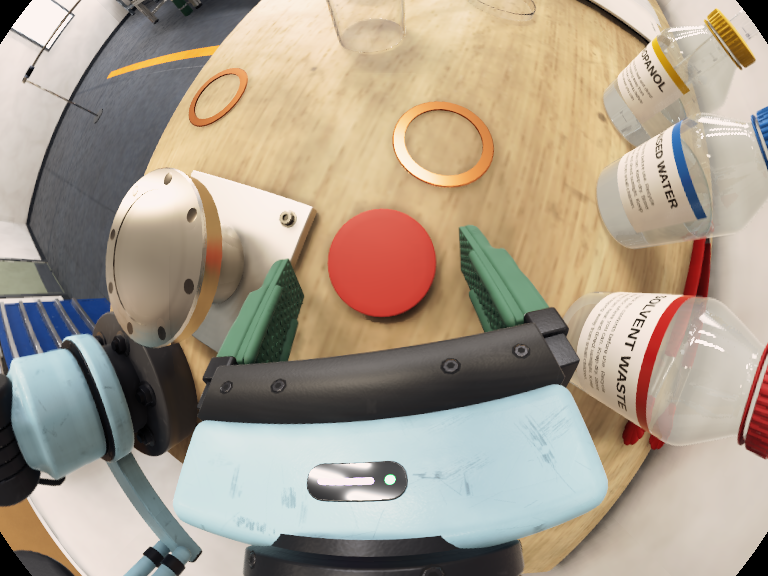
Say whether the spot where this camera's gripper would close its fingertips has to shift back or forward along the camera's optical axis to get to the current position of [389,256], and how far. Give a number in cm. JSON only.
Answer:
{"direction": "forward", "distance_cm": 2.9}

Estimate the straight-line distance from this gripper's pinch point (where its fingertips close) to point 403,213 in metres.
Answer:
0.049

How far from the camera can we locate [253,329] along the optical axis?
0.101 metres

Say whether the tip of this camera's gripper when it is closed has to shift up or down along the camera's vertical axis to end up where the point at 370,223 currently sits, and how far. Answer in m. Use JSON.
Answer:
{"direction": "up", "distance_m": 0.030}

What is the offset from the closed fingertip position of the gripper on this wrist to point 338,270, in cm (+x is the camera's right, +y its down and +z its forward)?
(-2.7, 0.2, 3.2)

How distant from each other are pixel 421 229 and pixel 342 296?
70mm

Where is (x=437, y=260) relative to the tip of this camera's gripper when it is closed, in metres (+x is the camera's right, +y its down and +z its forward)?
(0.043, -0.006, 0.043)

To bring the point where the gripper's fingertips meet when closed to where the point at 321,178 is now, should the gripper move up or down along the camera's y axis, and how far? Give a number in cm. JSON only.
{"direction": "up", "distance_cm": 7.2}

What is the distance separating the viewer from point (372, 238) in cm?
18.3

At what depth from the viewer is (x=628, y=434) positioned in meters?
0.169

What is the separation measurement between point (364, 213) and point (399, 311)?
71 mm

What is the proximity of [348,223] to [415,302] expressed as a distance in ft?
0.231

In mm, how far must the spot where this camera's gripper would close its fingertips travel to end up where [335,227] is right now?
66

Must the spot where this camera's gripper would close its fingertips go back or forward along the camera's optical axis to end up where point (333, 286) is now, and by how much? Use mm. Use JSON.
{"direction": "forward", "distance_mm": 33}

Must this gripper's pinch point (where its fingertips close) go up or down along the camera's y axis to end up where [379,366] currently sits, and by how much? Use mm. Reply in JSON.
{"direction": "down", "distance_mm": 33}

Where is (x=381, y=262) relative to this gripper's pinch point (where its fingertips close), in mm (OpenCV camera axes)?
(3, -3, 30)

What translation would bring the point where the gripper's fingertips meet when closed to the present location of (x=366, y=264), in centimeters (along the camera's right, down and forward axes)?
(-0.7, -0.2, 3.0)

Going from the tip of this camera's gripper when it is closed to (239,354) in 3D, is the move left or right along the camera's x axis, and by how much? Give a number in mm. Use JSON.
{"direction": "left", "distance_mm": 49}

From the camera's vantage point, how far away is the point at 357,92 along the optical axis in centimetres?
19.8

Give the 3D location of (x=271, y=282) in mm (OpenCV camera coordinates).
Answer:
(-56, -3, 129)
